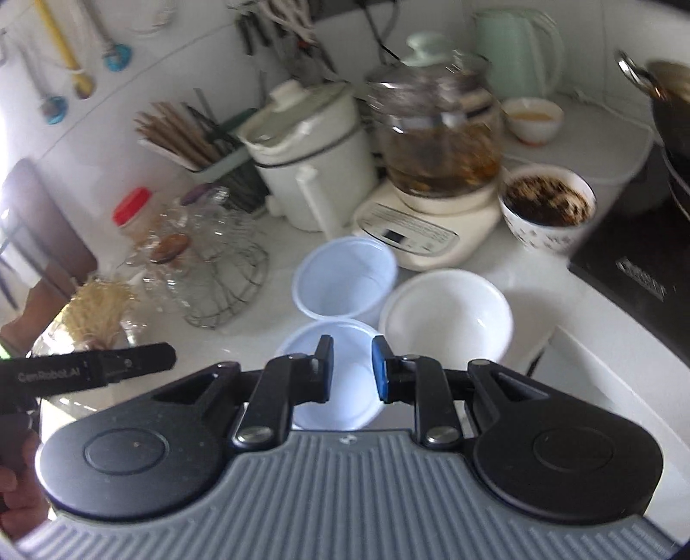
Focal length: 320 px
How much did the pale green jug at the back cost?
Can't tell from the photo

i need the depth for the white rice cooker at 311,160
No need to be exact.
Roughly 380 mm from the viewpoint.

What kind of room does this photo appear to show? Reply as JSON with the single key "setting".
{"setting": "kitchen"}

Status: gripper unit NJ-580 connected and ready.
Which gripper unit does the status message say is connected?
The connected gripper unit is NJ-580.

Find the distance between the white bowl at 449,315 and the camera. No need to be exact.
313 mm or so.

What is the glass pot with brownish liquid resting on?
A cream-coloured base

